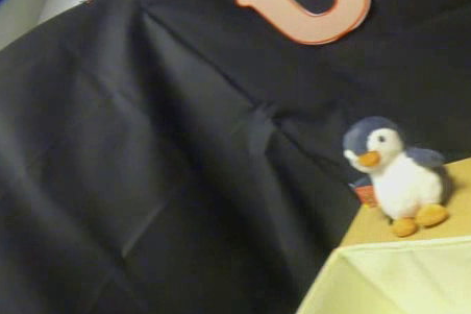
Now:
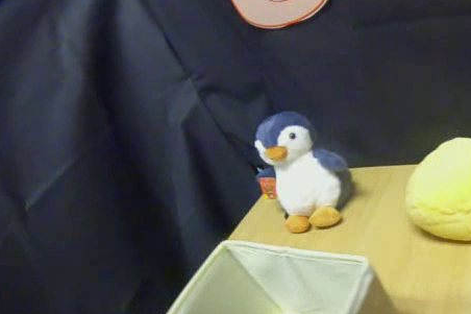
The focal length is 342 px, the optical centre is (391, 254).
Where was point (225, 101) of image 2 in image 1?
[301, 124]
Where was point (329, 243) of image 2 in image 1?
[444, 239]
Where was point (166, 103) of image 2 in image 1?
[243, 136]
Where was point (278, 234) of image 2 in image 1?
[388, 238]
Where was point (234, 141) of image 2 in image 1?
[321, 161]
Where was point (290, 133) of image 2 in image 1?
[378, 136]
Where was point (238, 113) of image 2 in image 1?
[317, 133]
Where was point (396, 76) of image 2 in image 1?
[463, 65]
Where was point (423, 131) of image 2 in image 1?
out of view
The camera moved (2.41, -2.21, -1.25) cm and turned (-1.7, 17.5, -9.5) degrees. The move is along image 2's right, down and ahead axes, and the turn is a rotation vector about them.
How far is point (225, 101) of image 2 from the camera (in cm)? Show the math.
Same point in image 1: (301, 124)
Lens distortion: too large to triangulate
Estimated depth ≈ 74.9 cm
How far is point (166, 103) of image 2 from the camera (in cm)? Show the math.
Same point in image 1: (243, 136)
Lens distortion: too large to triangulate
Estimated depth ≈ 67.6 cm
